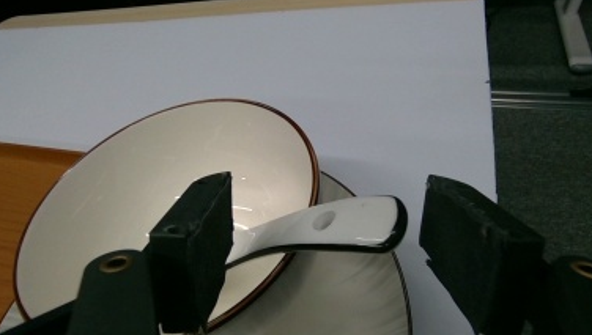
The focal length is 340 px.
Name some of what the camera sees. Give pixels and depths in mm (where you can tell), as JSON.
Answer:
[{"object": "white spoon", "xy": [339, 222]}, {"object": "bowl", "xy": [142, 187], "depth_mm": 165}, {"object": "plate", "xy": [339, 305]}]

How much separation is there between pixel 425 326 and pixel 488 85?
17.3 centimetres

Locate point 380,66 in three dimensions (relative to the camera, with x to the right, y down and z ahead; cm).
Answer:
(6.8, -8.1, 27.7)

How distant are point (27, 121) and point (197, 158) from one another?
27.6cm

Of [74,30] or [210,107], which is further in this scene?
[74,30]

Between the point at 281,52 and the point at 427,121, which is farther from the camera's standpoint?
the point at 281,52

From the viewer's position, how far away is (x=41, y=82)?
0.387 m

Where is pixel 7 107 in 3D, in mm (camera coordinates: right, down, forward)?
(-311, -64, 364)

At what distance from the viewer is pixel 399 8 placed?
33.4 cm

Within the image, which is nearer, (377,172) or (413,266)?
(413,266)

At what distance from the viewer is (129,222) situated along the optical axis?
0.158 meters

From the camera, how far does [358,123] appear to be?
9.38 inches

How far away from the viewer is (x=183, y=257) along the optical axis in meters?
0.065

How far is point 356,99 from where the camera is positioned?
255 mm

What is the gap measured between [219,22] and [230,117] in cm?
27.8

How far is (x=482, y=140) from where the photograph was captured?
209 mm

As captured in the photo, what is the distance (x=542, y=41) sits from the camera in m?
1.402

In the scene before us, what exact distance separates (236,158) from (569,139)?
4.120ft
